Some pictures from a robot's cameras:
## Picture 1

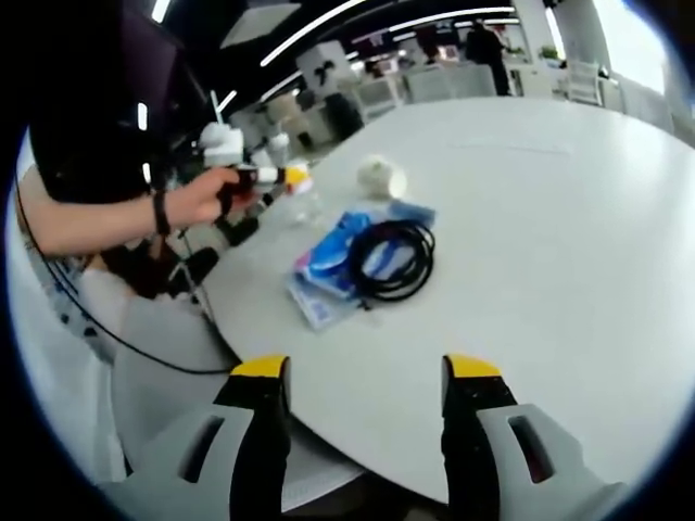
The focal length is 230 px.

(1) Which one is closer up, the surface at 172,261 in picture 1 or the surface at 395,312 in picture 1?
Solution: the surface at 395,312 in picture 1
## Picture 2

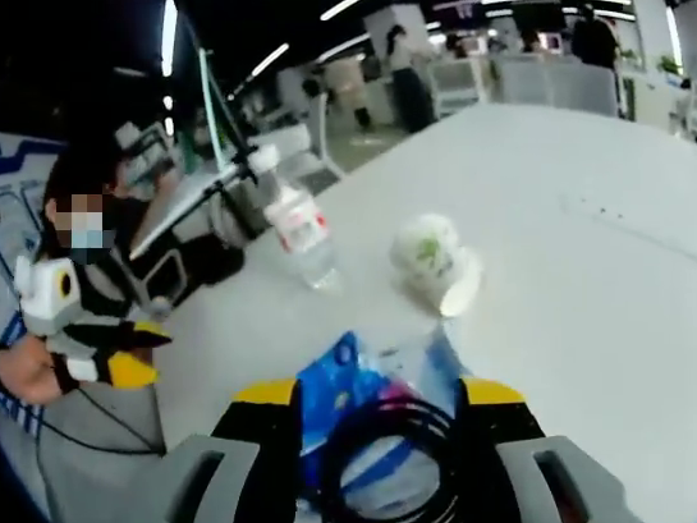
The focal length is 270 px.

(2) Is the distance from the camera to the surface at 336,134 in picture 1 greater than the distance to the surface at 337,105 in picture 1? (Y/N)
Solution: Y
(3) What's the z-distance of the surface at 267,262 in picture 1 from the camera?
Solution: 407 mm
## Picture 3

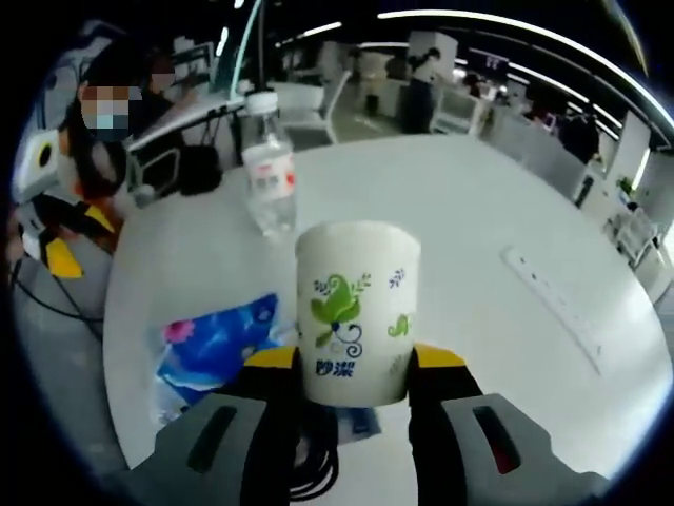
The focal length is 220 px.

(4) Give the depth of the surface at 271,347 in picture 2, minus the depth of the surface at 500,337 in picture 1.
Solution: 116 mm
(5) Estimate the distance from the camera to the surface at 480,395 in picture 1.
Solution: 67 mm
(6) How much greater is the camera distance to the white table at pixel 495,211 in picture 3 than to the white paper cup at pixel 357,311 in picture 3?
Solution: 267 mm
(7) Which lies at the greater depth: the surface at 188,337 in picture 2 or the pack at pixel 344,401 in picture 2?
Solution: the surface at 188,337 in picture 2
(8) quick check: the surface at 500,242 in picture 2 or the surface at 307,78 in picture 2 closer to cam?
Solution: the surface at 500,242 in picture 2
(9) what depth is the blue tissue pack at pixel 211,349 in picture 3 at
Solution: 153 mm
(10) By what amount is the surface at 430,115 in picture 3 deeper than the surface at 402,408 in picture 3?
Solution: 2459 mm
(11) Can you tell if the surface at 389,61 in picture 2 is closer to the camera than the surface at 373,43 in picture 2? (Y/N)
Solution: Y
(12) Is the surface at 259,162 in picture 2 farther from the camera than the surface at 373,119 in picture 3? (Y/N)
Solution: N
